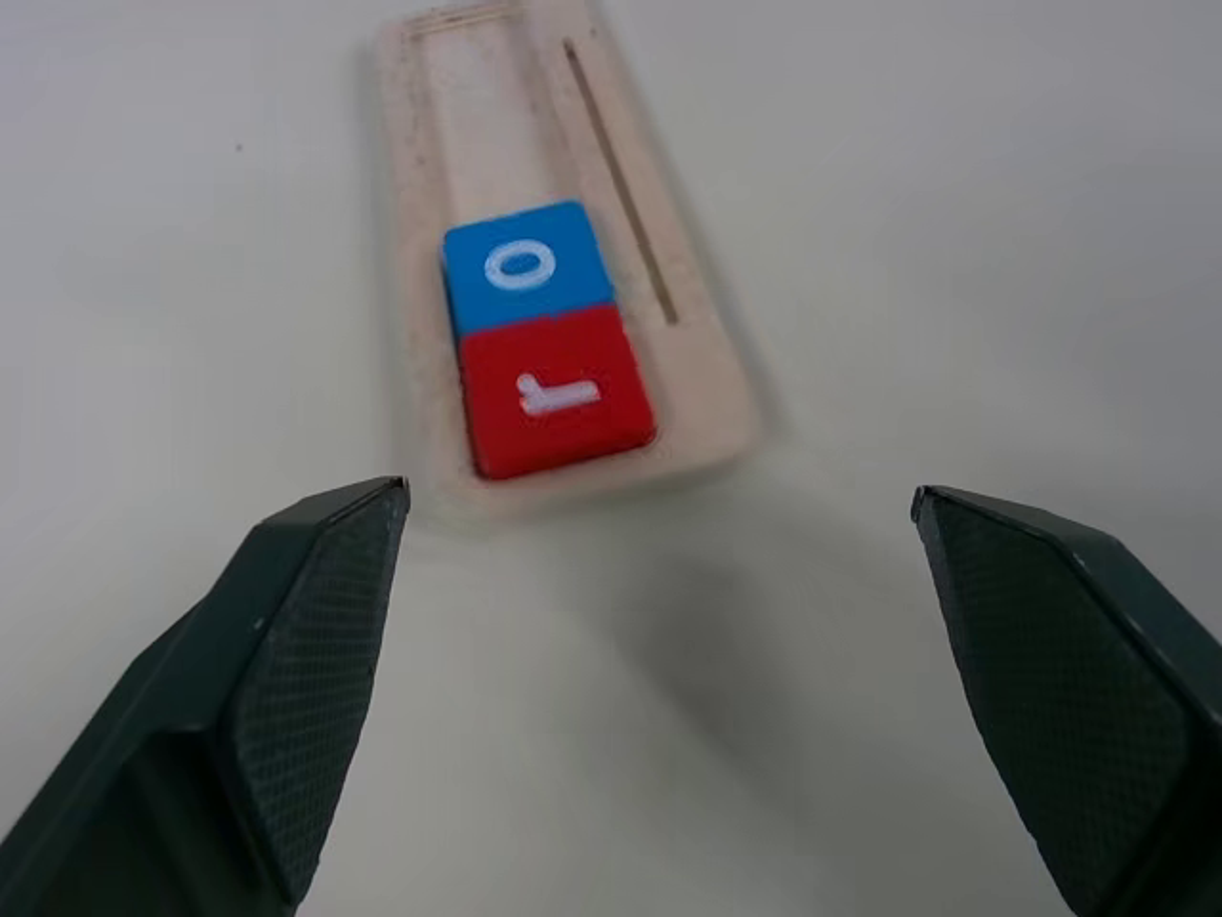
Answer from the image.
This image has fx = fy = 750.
**What's the minimum gripper opening that fits around the blue block (centimeters)? Round it.**
The blue block measures 3 cm across.

**Does the red tile measure less than 1 cm from side to side? Write 1 for yes and 0 for no.**
0

**Checking: how far is the blue block from my camera right now (centimeters)? Round it.**
The picture puts the blue block at a depth of 15 cm.

